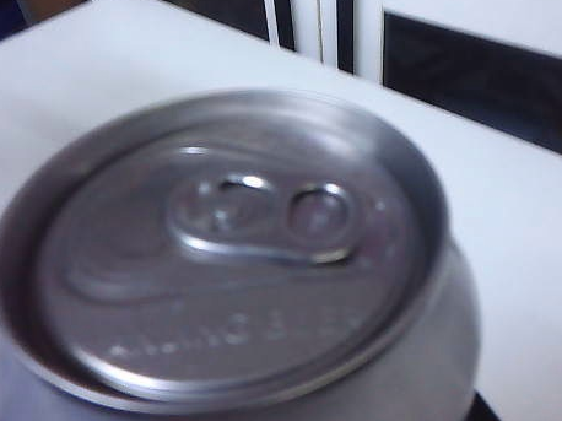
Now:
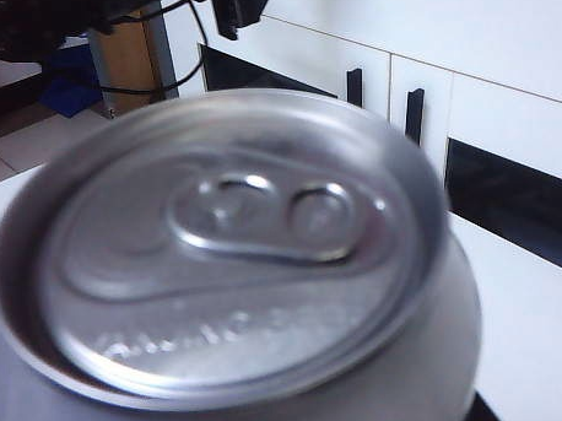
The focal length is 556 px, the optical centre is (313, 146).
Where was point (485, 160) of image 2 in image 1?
[424, 32]
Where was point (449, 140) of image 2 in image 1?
[385, 15]
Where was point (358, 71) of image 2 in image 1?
out of view
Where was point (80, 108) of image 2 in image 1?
[2, 33]
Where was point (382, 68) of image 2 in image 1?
out of view
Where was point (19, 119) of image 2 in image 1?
out of view
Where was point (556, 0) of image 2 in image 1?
out of view
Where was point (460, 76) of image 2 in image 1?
out of view
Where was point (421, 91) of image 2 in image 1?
out of view
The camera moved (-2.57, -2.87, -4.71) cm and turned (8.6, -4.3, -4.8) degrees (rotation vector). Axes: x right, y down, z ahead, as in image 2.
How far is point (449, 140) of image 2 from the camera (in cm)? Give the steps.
Match in image 1: (385, 15)
Lens distortion: small
Corrected for the turn = (385, 15) rotated by (-8.6, 4.3, 4.8) degrees = (433, 108)
Shift in y = 108 − 140 = -32 px
Pixels from centre = 108 − 146 = -38 px
Depth = (focal length × move down − pixels from centre × move ahead) ÷ shift = (556 × (-2.87) − (-38) × (-4.71)) ÷ (-32) = (-1595.72 − 178.98) ÷ (-32) = -1774.7 ÷ (-32) = 55.5 cm
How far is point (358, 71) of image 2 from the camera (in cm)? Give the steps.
Match in image 1: out of view, so can't triangulate
Depth by eye ≈ 58.1 cm
